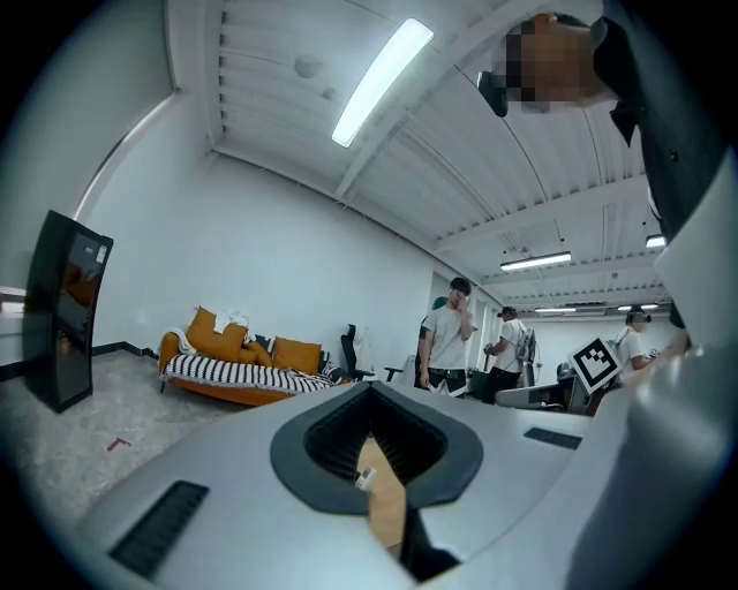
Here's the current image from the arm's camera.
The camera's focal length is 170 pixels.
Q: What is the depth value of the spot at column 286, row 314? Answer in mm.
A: Around 1944mm.
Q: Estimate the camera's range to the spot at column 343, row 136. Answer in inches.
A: That's 46.9in.
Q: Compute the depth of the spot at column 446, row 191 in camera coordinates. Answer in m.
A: Looks like 1.929m.
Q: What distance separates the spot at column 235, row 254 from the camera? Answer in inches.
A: Around 66.6in.
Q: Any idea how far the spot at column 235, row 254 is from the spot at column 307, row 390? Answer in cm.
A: The distance is about 167.3cm.
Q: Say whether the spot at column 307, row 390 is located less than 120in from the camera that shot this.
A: Yes.
